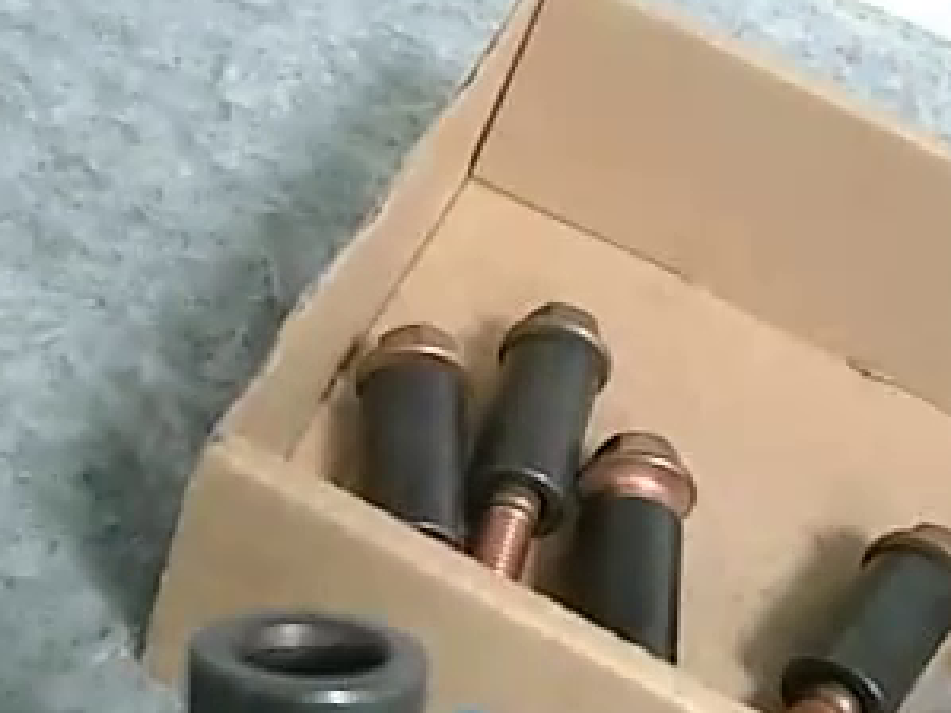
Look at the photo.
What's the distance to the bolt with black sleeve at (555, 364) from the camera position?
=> 25.2 cm
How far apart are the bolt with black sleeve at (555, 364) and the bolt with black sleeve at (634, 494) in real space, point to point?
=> 2.9 cm
